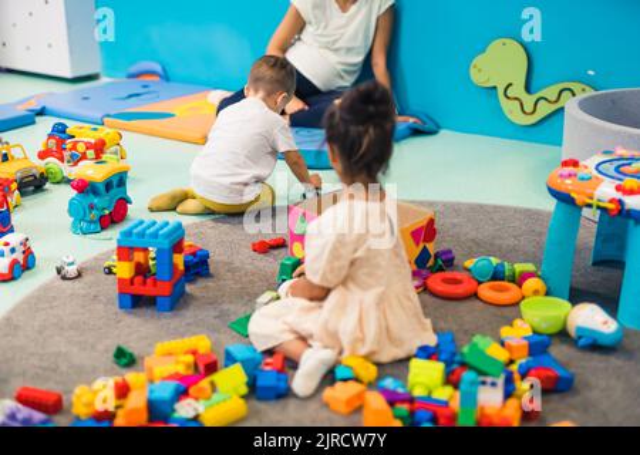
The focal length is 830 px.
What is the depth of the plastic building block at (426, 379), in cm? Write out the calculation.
Opposite edges: (407, 376), (445, 376)
Real span ~ 7.1 cm
Span in the image = 445 - 407 = 38 px
Distance from the camera = focal length * real span / span in the image = 830 * 7.1 / 38 = 155.1 cm
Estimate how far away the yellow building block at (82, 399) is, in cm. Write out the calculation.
Opposite edges: (82, 384), (82, 418)
Real span ~ 6.0 cm
Span in the image = 418 - 384 = 34 px
Distance from the camera = focal length * real span / span in the image = 830 * 6.0 / 34 = 146.5 cm
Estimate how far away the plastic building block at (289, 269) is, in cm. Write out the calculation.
Opposite edges: (296, 256), (278, 284)
Real span ~ 7.7 cm
Span in the image = sqrt((296 - 278)**2 + (284 - 256)**2) = 33 px
Distance from the camera = focal length * real span / span in the image = 830 * 7.7 / 33 = 193.7 cm
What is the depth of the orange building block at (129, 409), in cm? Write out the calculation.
Opposite edges: (133, 390), (133, 426)
Real span ~ 6.3 cm
Span in the image = 426 - 390 = 36 px
Distance from the camera = focal length * real span / span in the image = 830 * 6.3 / 36 = 145.2 cm
